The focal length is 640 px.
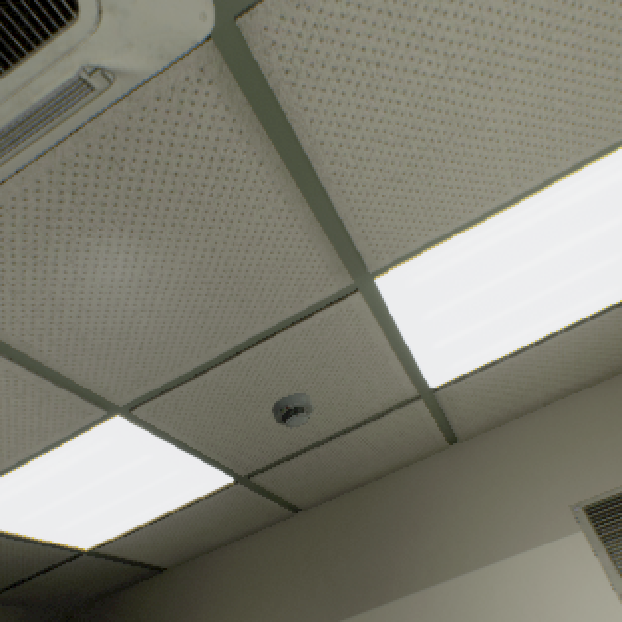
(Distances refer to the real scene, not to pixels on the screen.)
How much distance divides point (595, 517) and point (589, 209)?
1730 millimetres

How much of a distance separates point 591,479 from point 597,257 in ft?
4.51

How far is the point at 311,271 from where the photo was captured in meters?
2.04

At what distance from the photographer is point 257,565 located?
3682mm

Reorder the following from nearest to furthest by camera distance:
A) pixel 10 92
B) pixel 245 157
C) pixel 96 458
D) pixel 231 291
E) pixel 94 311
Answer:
pixel 10 92 → pixel 245 157 → pixel 94 311 → pixel 231 291 → pixel 96 458

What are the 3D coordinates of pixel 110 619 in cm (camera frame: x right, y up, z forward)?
(-134, -205, 385)

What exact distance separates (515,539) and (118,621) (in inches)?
101

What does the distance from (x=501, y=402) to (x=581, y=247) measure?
3.74 ft

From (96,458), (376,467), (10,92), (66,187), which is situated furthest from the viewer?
(376,467)

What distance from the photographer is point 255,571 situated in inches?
144

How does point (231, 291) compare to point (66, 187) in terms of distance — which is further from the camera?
point (231, 291)

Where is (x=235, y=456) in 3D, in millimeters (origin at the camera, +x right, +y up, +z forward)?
(-353, -682, 2866)

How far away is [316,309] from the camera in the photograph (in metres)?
2.22

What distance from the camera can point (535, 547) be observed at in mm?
3210

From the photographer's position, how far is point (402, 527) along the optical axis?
3.50 metres

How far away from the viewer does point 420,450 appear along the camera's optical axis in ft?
11.5

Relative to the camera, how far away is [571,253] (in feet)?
7.98

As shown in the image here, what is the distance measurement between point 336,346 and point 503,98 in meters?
0.99

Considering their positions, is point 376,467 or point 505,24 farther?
point 376,467

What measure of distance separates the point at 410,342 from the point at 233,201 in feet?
3.63

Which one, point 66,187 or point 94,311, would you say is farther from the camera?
point 94,311

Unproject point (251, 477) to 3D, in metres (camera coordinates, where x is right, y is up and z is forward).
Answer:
(-0.30, -0.86, 3.12)

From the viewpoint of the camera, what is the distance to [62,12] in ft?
3.90
